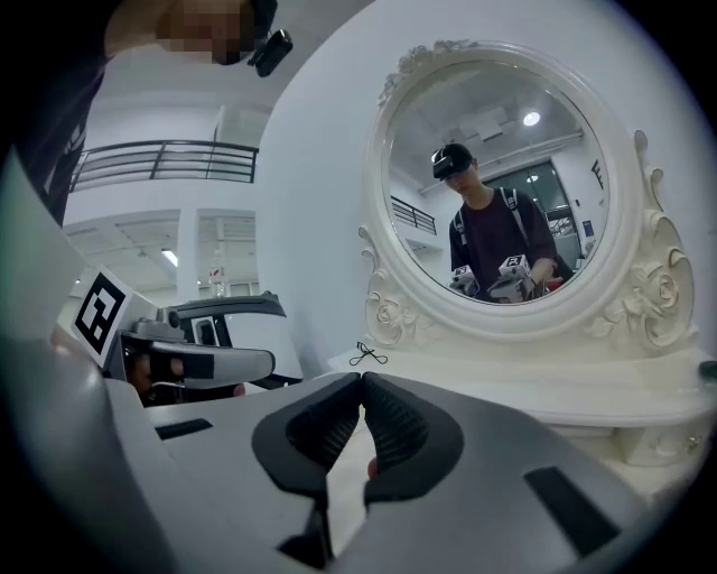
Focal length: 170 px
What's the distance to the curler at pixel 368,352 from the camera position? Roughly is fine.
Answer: Approx. 39 cm
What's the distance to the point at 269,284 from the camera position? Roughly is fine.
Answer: Approx. 138 cm
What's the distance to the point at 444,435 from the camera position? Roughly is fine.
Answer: Approx. 4 cm
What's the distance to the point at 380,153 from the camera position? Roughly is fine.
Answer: Approx. 38 cm
